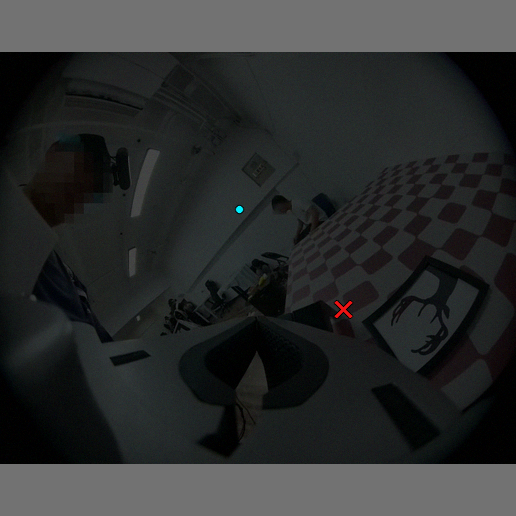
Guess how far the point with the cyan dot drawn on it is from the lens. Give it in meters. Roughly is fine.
2.5 metres.
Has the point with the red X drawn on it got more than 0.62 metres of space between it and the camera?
No.
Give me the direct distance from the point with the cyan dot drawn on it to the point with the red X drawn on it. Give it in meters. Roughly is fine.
2.6 metres.
